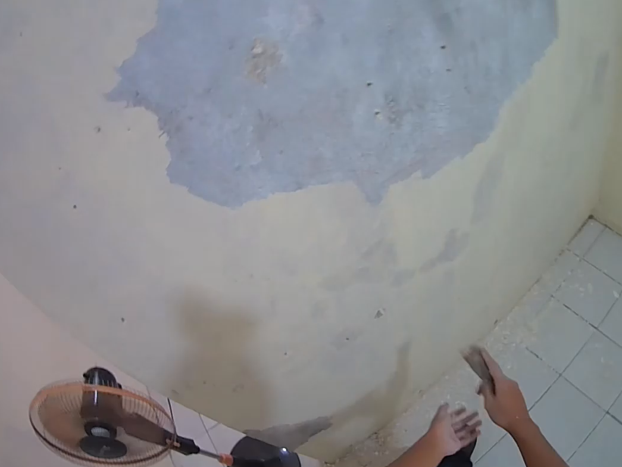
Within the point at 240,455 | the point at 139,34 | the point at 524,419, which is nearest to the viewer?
the point at 139,34

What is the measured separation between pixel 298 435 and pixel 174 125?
974 mm

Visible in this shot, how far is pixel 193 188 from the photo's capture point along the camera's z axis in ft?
1.648

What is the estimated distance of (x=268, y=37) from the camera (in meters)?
0.436

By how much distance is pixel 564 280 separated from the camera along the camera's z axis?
1.515m

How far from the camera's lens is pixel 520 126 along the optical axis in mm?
848

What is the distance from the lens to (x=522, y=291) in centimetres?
153.8

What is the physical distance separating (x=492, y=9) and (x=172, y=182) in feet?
2.271

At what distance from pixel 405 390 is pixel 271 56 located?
4.241ft

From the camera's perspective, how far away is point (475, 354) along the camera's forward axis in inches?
25.43

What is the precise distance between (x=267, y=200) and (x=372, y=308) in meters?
0.452

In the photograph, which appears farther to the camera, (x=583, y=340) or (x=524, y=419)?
(x=583, y=340)

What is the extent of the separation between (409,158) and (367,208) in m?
0.127

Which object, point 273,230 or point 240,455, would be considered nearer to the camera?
point 273,230

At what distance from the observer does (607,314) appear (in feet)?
4.212

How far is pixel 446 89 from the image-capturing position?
2.095 ft

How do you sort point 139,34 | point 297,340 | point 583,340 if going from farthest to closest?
point 583,340 > point 297,340 > point 139,34

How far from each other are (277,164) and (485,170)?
22.95 inches

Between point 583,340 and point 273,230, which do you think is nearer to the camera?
point 273,230

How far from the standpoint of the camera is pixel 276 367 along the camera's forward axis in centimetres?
79.8

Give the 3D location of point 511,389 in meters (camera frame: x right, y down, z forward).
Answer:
(0.346, 0.293, 0.548)

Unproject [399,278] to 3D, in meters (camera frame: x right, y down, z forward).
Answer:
(0.213, 0.113, 0.876)

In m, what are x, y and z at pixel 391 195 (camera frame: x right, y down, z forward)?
(0.158, -0.075, 0.711)
